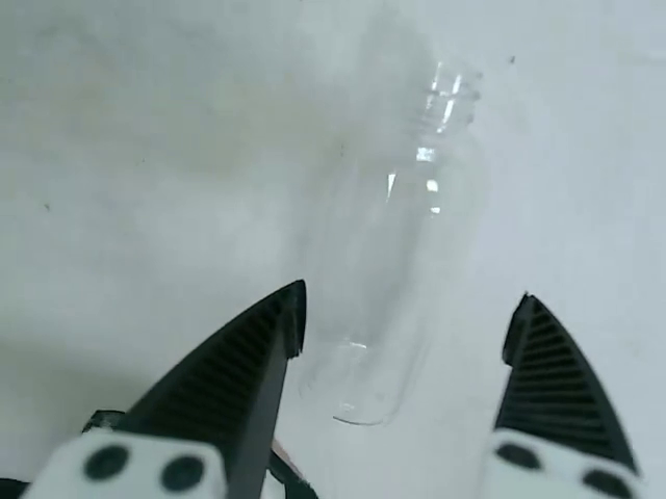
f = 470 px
When the surface at x=118, y=125 and the surface at x=67, y=308 are compared by distance to the camera, the closer is the surface at x=118, y=125.
The surface at x=432, y=443 is at a depth of 8.6 in.
The camera sees the surface at x=275, y=258 at a depth of 6.9 in.
The distance between the lens and the surface at x=233, y=43 is 5.6 in.
In this image, the depth of the surface at x=110, y=114 is roughly 6.0 in.
